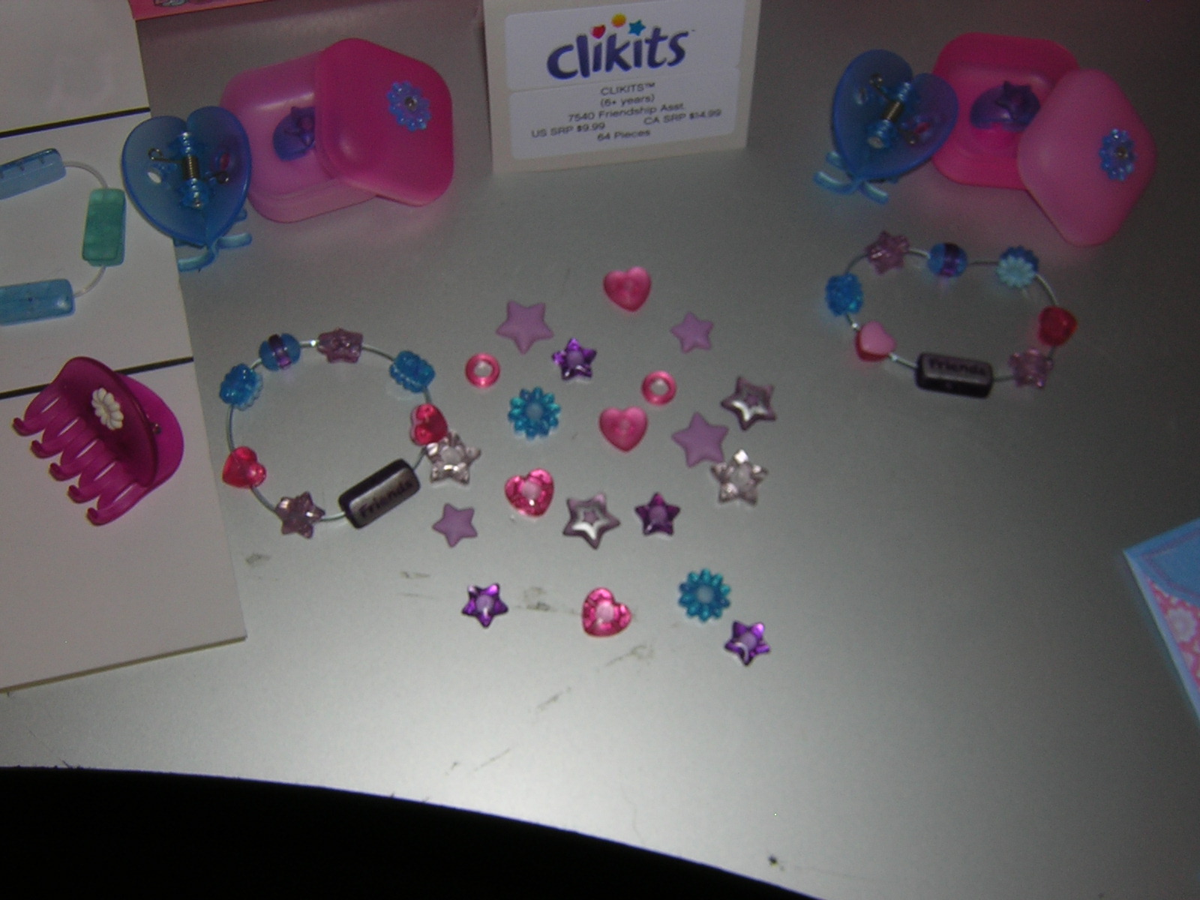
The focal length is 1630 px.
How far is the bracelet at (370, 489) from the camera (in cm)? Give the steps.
Opposite edges: (227, 456), (478, 456)
Real span: about 7.1 cm
Span in pixels = 478 - 227 = 251 px
Depth = focal length * real span / span in pixels = 1630 * 7.1 / 251 = 46.1 cm
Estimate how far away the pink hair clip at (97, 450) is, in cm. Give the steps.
Opposite edges: (62, 367), (160, 485)
Real span: about 4.2 cm
Span in pixels = sqrt((160 - 62)^2 + (485 - 367)^2) = 153 px
Depth = focal length * real span / span in pixels = 1630 * 4.2 / 153 = 44.7 cm
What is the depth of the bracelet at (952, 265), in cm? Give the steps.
Opposite edges: (825, 297), (1078, 324)
Real span: about 7.6 cm
Span in pixels = sqrt((1078 - 825)^2 + (324 - 297)^2) = 254 px
Depth = focal length * real span / span in pixels = 1630 * 7.6 / 254 = 48.8 cm
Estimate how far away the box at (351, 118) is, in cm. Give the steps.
Opposite edges: (220, 104), (452, 104)
Real span: about 6.8 cm
Span in pixels = 452 - 220 = 232 px
Depth = focal length * real span / span in pixels = 1630 * 6.8 / 232 = 47.8 cm
